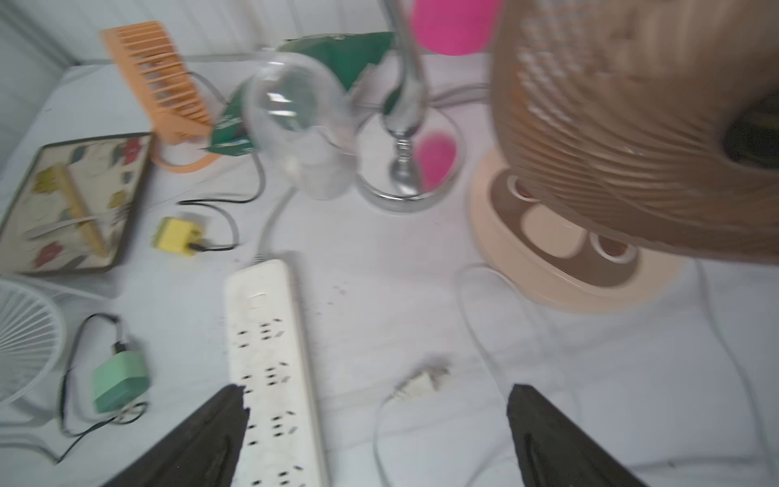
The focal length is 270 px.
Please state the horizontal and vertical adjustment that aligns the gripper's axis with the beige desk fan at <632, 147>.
0.129 m to the right / 0.066 m up.
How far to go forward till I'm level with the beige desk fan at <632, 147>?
0.086 m.
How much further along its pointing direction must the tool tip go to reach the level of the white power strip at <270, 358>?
0.141 m.
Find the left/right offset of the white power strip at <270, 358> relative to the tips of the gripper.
0.118 m to the left.
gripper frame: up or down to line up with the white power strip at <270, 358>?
Down.
